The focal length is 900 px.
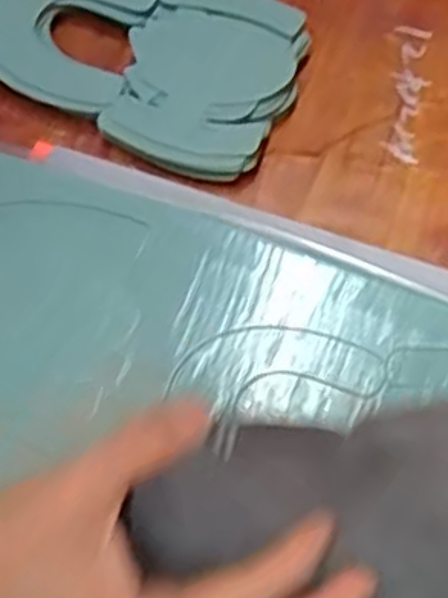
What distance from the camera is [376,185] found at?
54.3 cm

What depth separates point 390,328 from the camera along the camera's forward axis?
47.1 cm

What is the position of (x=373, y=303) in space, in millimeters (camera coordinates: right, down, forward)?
(78, 2, 473)

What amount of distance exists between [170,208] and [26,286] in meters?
0.088

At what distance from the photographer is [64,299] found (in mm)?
484

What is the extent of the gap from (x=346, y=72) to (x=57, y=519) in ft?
1.089

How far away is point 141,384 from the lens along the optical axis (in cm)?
46.6

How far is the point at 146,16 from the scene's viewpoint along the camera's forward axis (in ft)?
1.833

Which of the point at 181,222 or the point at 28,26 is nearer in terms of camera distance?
the point at 181,222

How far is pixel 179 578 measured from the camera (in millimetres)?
344

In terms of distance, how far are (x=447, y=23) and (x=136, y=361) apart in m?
0.304

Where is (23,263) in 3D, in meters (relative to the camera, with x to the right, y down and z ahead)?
(-0.110, -0.020, 0.500)

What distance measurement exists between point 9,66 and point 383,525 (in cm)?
35.4

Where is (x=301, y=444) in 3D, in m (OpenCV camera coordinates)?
(0.031, 0.057, 0.362)

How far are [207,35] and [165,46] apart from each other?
0.027 m

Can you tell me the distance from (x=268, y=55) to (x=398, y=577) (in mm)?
309

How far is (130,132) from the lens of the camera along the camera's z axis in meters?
0.541

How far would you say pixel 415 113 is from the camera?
559 millimetres

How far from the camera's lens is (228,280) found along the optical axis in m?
0.482

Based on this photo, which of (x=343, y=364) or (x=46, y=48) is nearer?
(x=343, y=364)

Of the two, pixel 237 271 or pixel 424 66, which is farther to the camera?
pixel 424 66
